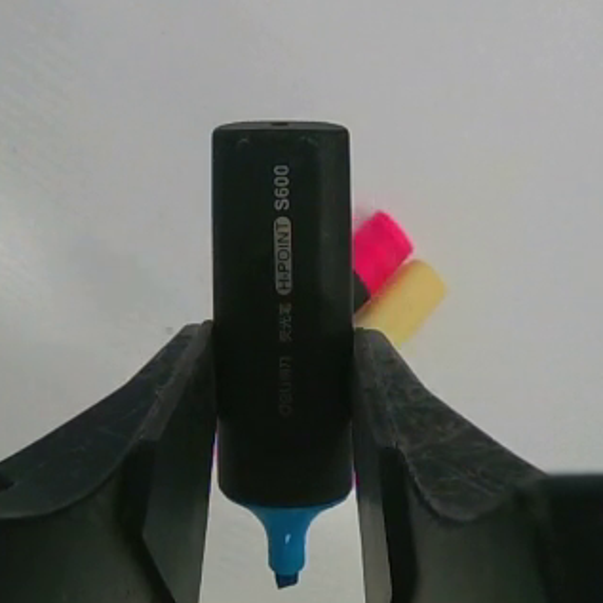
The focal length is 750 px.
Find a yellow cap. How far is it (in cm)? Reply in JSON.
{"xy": [406, 303], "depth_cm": 33.5}
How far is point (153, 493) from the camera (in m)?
0.081
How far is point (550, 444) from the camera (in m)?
0.390
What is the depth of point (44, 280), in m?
0.282
